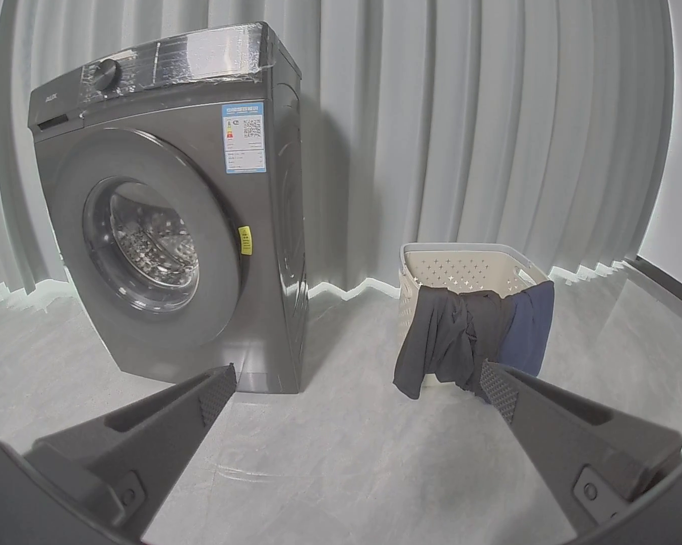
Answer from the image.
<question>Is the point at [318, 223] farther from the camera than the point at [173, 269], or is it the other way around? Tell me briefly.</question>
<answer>The point at [318, 223], it's more distant.</answer>
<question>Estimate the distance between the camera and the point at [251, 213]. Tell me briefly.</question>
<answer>Estimated at 42.7cm.</answer>
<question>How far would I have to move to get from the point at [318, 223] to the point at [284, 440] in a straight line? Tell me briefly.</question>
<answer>About 73.9cm.</answer>
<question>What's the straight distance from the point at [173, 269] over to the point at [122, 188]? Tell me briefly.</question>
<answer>The distance is about 21.4cm.</answer>
